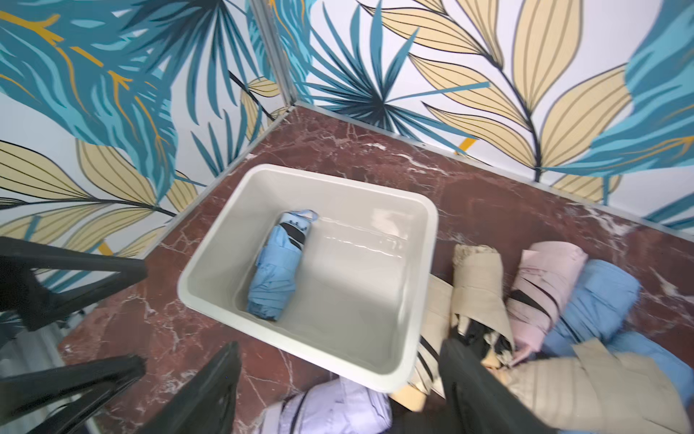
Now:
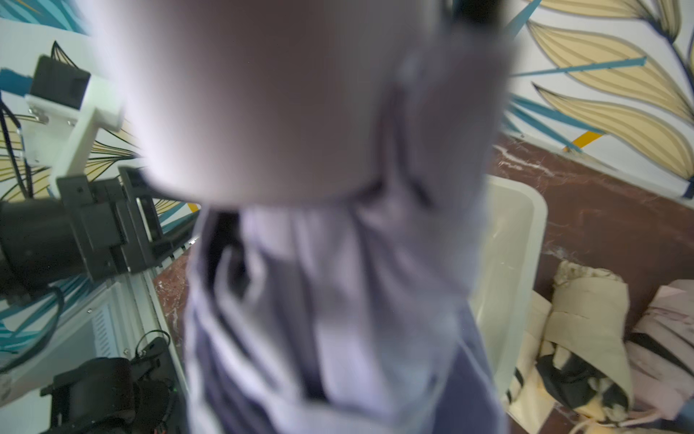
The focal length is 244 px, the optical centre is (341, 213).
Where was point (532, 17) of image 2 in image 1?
[411, 51]
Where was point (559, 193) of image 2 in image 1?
[453, 189]
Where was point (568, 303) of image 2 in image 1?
[463, 279]
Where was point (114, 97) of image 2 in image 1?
out of view
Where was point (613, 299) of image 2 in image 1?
[492, 268]
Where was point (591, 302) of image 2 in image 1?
[479, 274]
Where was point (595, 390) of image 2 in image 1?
[489, 343]
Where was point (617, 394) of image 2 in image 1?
[503, 342]
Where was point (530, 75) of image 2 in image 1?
[419, 95]
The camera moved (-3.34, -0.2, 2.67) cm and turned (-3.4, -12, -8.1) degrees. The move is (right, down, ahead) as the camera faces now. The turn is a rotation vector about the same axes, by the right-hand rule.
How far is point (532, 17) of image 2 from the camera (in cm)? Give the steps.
Same point in image 1: (411, 51)
Lens distortion: small, but non-square pixels can throw off triangulation
Depth ≈ 37.8 cm
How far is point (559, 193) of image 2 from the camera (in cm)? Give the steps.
Same point in image 1: (453, 189)
Lens distortion: small
Corrected for the turn = (453, 189) rotated by (3.4, 12, 8.1) degrees = (527, 192)
Parallax in x = 527 − 559 = -32 px
Pixels from centre = 527 − 341 = 186 px
Depth = (focal length × move right − pixels from centre × move ahead) / parallax = (244 × (-3.34) − 186 × 2.67) / (-32) = (-814.96 − 496.62) / (-32) = -1311.58 / (-32) = 41.0 cm
